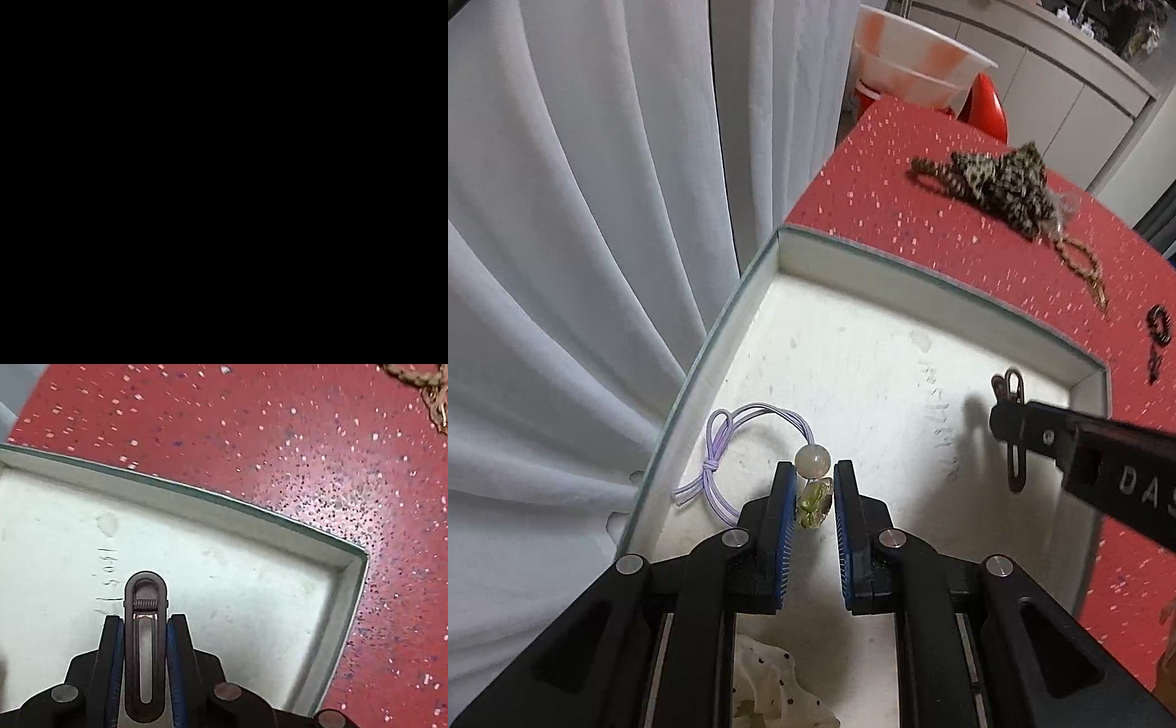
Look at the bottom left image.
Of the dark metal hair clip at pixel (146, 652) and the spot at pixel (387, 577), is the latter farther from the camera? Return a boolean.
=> true
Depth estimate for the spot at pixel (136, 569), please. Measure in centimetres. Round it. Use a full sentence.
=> The spot at pixel (136, 569) sits 16 centimetres from the camera.
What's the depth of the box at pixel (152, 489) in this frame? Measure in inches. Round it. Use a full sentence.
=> Looking through the camera, the box at pixel (152, 489) is about 6 inches away.
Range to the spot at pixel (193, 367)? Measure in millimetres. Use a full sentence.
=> The spot at pixel (193, 367) has a depth from the camera of 186 millimetres.
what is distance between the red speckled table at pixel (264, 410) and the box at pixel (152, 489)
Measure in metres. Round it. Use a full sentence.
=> Measured point to point, the red speckled table at pixel (264, 410) and the box at pixel (152, 489) are 0.08 metres apart.
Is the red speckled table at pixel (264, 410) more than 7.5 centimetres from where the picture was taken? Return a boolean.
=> true
